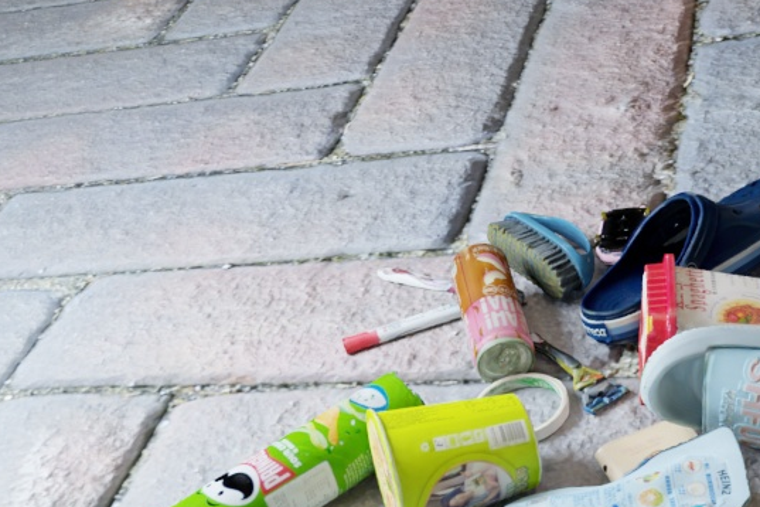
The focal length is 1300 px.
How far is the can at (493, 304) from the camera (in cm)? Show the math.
Edges: (474, 243), (510, 375)
Physical span parallel to the image plane ≈ 12.8 cm
Span in the image = √((510 − 474)² + (375 − 243)²) = 137 px
Depth = focal length × physical span / span in the image = 1300 × 12.8 / 137 = 121.5 cm
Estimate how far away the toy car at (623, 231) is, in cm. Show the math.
Edges: (643, 206), (606, 263)
Physical span parallel to the image plane ≈ 6.8 cm
Span in the image = √((643 − 606)² + (263 − 206)²) = 68 px
Depth = focal length × physical span / span in the image = 1300 × 6.8 / 68 = 130.0 cm
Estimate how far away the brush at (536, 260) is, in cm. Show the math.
Edges: (490, 223), (583, 291)
Physical span parallel to the image plane ≈ 11.5 cm
Span in the image = √((583 − 490)² + (291 − 223)²) = 115 px
Depth = focal length × physical span / span in the image = 1300 × 11.5 / 115 = 130.0 cm
